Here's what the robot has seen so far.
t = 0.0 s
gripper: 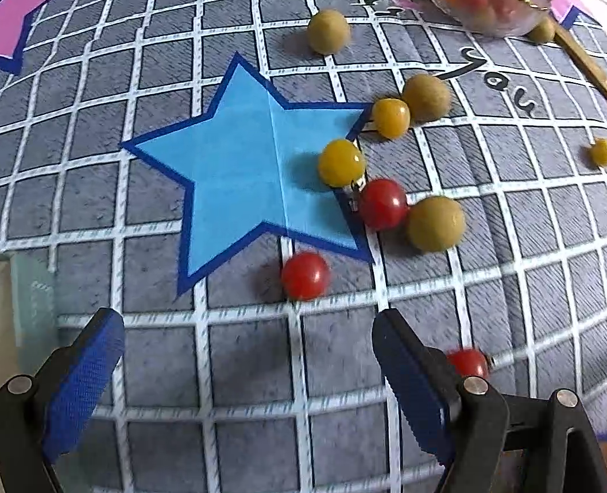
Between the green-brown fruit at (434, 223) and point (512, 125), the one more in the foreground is the green-brown fruit at (434, 223).
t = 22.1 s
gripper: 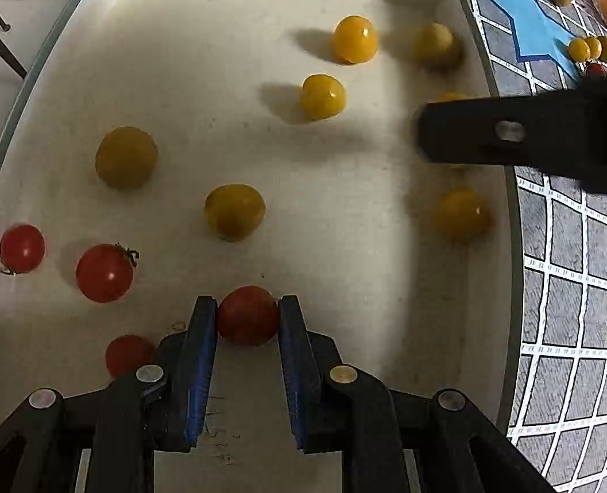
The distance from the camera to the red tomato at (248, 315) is 11.4 centimeters.
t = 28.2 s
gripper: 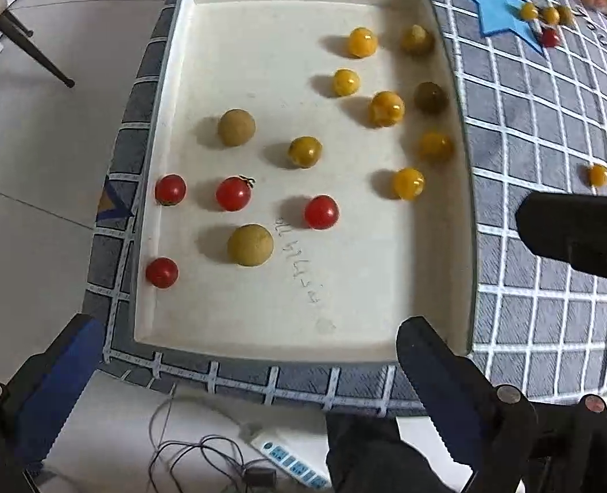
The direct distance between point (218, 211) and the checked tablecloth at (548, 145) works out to 28.9 centimeters.
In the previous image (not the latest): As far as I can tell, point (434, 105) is 10.0 centimeters from the camera.
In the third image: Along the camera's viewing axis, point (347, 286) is 22.9 centimeters out.
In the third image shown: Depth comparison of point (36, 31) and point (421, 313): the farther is point (36, 31).
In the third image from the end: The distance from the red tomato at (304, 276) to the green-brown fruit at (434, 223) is 5.9 centimeters.
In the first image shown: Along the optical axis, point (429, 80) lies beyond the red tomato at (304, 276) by 2.4 centimeters.
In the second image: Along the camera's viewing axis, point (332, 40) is 16.4 centimeters out.
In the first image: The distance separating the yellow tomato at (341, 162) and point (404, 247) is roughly 4.8 centimeters.
